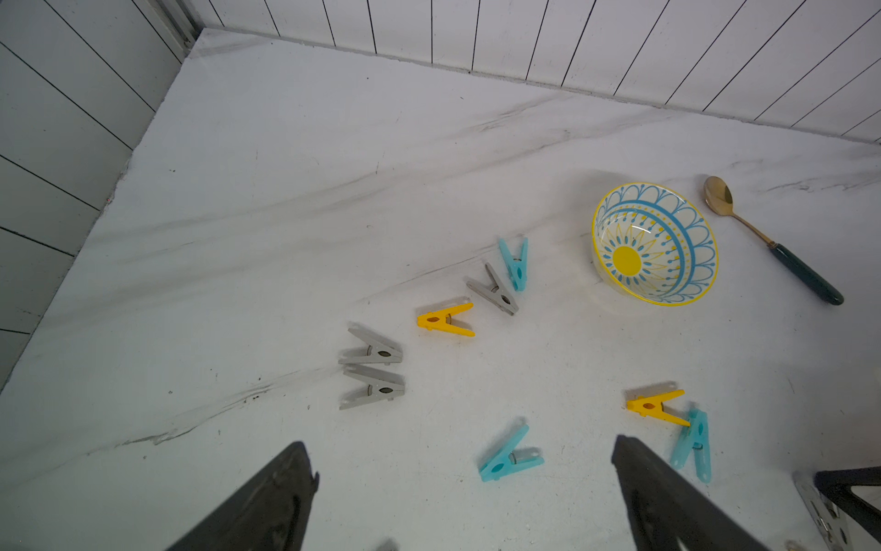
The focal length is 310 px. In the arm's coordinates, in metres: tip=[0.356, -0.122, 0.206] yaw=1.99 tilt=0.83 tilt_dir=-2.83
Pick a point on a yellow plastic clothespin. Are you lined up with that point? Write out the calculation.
Yellow plastic clothespin: at (436, 320)
Spot straight below the gripper: (430, 416)
Offset right in the picture ≈ 0.005 m
Offset up in the picture ≈ 0.080 m
Picture right, in the arm's axes = (cos(yaw), sin(yaw)) = (cos(1.99), sin(1.99)) = (-0.407, 0.913)
Picture up, in the arm's axes = (-sin(yaw), cos(yaw)) = (-0.913, -0.407)
Move = offset right * picture right + offset up * picture up = 0.005 * (-0.407, 0.913) + 0.080 * (-0.913, -0.407) = (-0.075, -0.028) m
New position = tip + move = (0.356, -0.122) + (-0.075, -0.028) = (0.281, -0.150) m
Distance to move = sqrt((-0.075)^2 + (-0.028)^2) = 0.080 m
Lined up (within 0.02 m)? 0.080 >= 0.02, so no
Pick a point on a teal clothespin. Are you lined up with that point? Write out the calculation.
Teal clothespin: at (500, 465)
Spot straight below the gripper: (430, 416)
Offset right in the picture ≈ 0.060 m
Offset up in the picture ≈ -0.037 m
Picture right, in the arm's axes = (cos(yaw), sin(yaw)) = (cos(1.99), sin(1.99)) = (-0.407, 0.913)
Picture up, in the arm's axes = (-sin(yaw), cos(yaw)) = (-0.913, -0.407)
Move = offset right * picture right + offset up * picture up = 0.060 * (-0.407, 0.913) + (-0.037) * (-0.913, -0.407) = (0.009, 0.070) m
New position = tip + move = (0.356, -0.122) + (0.009, 0.070) = (0.365, -0.052) m
Distance to move = sqrt(0.009^2 + 0.070^2) = 0.071 m
Lined up (within 0.02 m)? 0.071 >= 0.02, so no
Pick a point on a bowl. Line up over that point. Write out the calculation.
Bowl: at (656, 255)
Spot straight below the gripper: (430, 416)
Offset right in the picture ≈ 0.239 m
Offset up in the picture ≈ 0.148 m
Picture right, in the arm's axes = (cos(yaw), sin(yaw)) = (cos(1.99), sin(1.99)) = (-0.407, 0.913)
Picture up, in the arm's axes = (-sin(yaw), cos(yaw)) = (-0.913, -0.407)
Move = offset right * picture right + offset up * picture up = 0.239 * (-0.407, 0.913) + 0.148 * (-0.913, -0.407) = (-0.232, 0.158) m
New position = tip + move = (0.356, -0.122) + (-0.232, 0.158) = (0.124, 0.036) m
Distance to move = sqrt((-0.232)^2 + 0.158^2) = 0.281 m
Lined up already (within 0.02 m)? 0.281 >= 0.02, so no
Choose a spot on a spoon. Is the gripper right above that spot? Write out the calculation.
Spoon: at (717, 193)
Spot straight below the gripper: (430, 416)
Offset right in the picture ≈ 0.339 m
Offset up in the picture ≈ 0.228 m
Picture right, in the arm's axes = (cos(yaw), sin(yaw)) = (cos(1.99), sin(1.99)) = (-0.407, 0.913)
Picture up, in the arm's axes = (-sin(yaw), cos(yaw)) = (-0.913, -0.407)
Move = offset right * picture right + offset up * picture up = 0.339 * (-0.407, 0.913) + 0.228 * (-0.913, -0.407) = (-0.346, 0.217) m
New position = tip + move = (0.356, -0.122) + (-0.346, 0.217) = (0.010, 0.095) m
Distance to move = sqrt((-0.346)^2 + 0.217^2) = 0.408 m
Lined up (within 0.02 m)? 0.408 >= 0.02, so no
